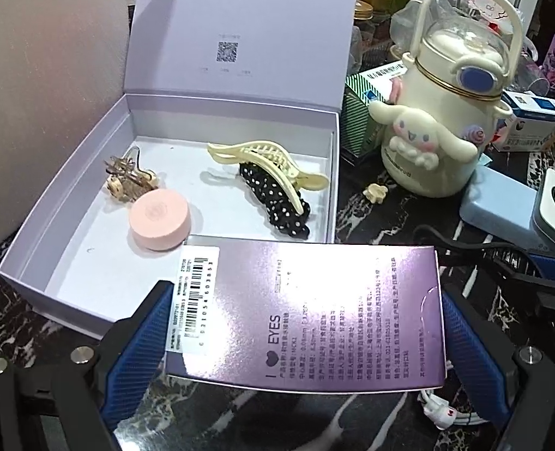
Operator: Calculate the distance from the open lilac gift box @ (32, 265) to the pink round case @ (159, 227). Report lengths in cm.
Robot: I get 11.2 cm.
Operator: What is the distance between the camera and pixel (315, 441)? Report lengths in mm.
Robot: The depth is 178 mm.
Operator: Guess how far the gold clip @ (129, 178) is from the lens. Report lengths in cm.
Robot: The camera is 26.8 cm from the gold clip @ (129, 178).
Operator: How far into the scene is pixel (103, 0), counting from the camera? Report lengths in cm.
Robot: Its depth is about 22.3 cm.
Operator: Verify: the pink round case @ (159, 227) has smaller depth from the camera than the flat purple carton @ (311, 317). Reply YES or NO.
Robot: NO
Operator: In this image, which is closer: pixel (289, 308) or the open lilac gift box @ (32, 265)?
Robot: I'd say pixel (289, 308).
